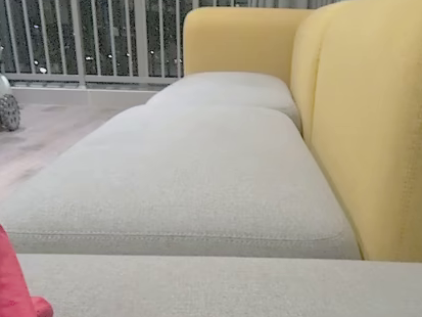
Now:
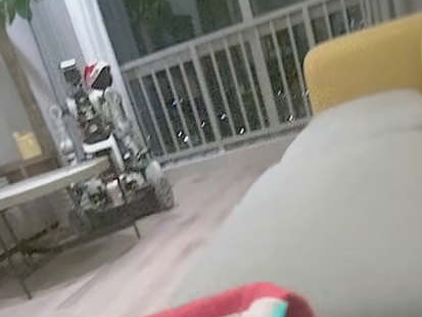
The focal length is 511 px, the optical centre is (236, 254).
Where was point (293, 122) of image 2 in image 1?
[162, 79]
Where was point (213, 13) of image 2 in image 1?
out of view
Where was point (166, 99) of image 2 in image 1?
[29, 13]
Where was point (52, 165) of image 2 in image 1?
out of view
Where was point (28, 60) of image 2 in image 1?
out of view
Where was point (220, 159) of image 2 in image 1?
[79, 94]
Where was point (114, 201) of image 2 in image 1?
out of view
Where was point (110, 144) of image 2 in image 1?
out of view
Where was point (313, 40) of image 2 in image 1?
[197, 4]
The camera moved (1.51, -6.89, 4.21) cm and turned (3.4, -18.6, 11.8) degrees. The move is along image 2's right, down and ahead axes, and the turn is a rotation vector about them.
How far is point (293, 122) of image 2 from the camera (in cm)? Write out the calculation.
In image 1: (162, 79)
Lens distortion: small
Corrected for the turn = (162, 79) rotated by (-3.4, 18.6, -11.8) degrees = (297, 114)
Shift in y = 114 − 122 = -8 px, too small to triangulate
Depth ≈ 394.0 cm
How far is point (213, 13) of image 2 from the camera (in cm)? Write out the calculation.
In image 1: out of view, so can't triangulate
Depth ≈ 382.1 cm
